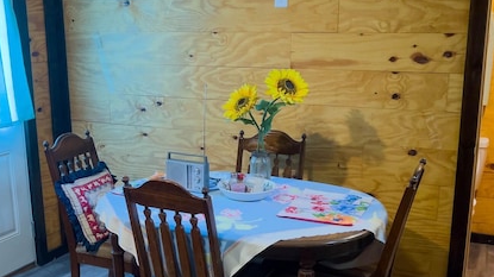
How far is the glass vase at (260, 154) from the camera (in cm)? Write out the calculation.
Edge pixels: (263, 135), (259, 177)
Actual span: about 20.5 cm
Span in pixels = sqrt((263 - 259)^2 + (177 - 135)^2) = 42 px
Focal length: about 570 px
Distance = focal length * actual span / span in pixels = 570 * 20.5 / 42 = 278.2 cm
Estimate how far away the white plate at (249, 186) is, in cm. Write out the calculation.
Edge pixels: (218, 185), (274, 189)
Actual span: about 26.4 cm
Span in pixels = sqrt((274 - 218)^2 + (189 - 185)^2) = 56 px
Distance = focal length * actual span / span in pixels = 570 * 26.4 / 56 = 268.7 cm
